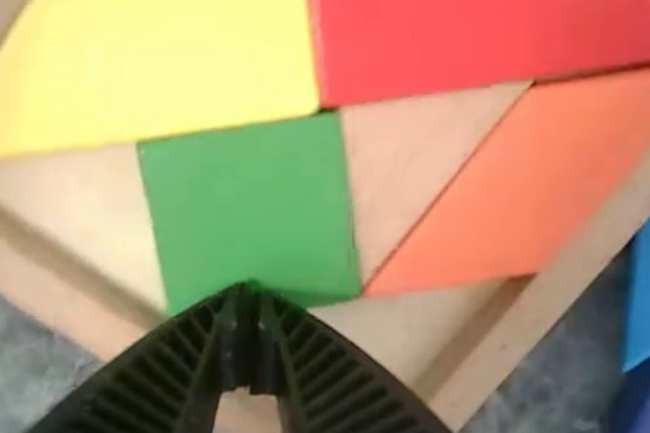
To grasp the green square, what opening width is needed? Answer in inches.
1.4
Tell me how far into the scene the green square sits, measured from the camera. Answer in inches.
4.5
